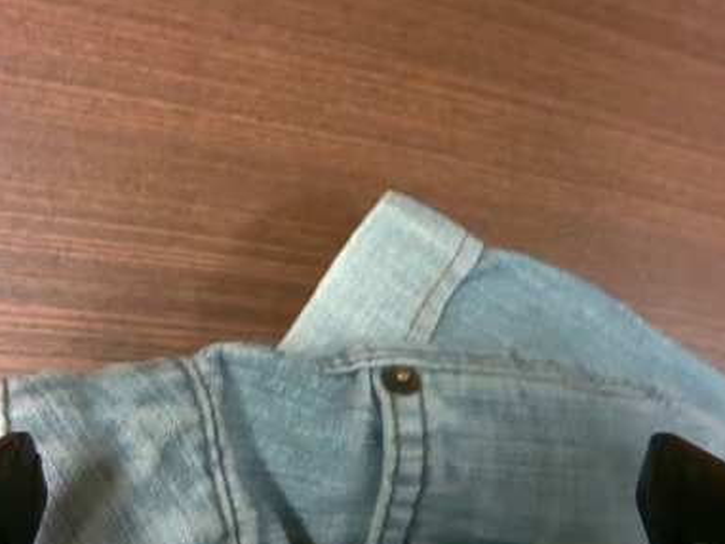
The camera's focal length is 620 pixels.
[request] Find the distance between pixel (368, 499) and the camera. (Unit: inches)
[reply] 5.6 inches
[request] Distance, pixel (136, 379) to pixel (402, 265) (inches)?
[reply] 3.0 inches
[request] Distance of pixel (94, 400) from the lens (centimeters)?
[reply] 13.2 centimeters
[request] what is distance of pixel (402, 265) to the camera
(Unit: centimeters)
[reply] 17.2 centimeters
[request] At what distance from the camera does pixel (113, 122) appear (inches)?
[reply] 7.1 inches
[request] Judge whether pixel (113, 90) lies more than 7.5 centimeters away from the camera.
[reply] yes
